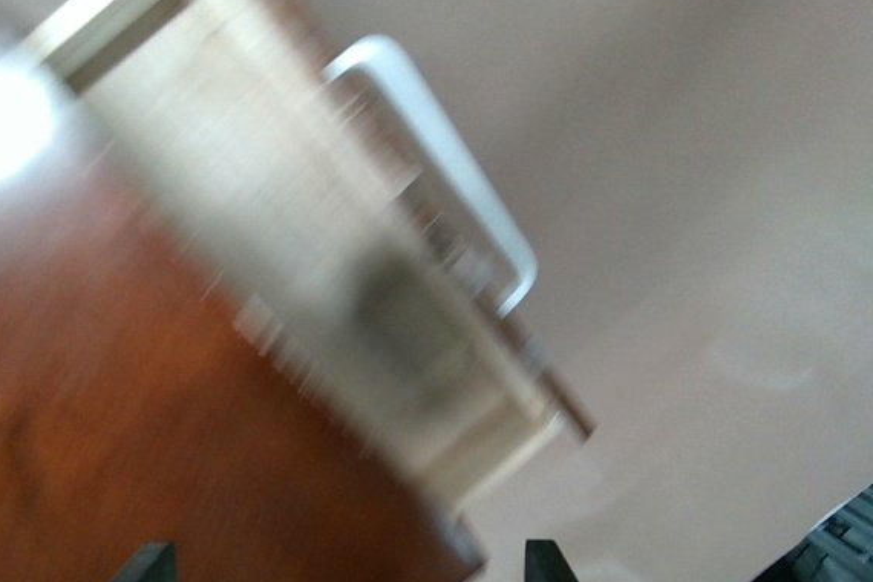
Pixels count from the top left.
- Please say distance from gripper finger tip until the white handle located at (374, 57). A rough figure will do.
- 11in
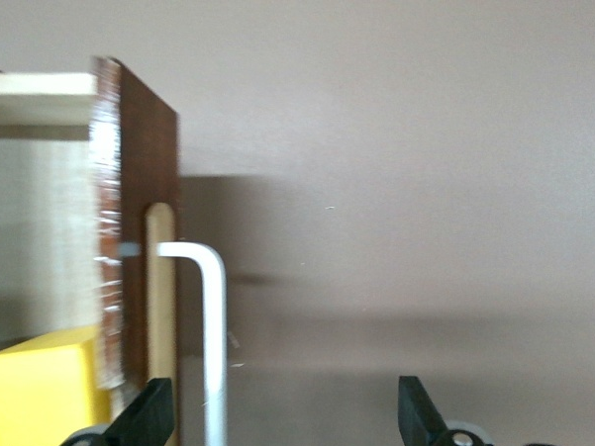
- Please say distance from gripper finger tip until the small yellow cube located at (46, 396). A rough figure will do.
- 5in
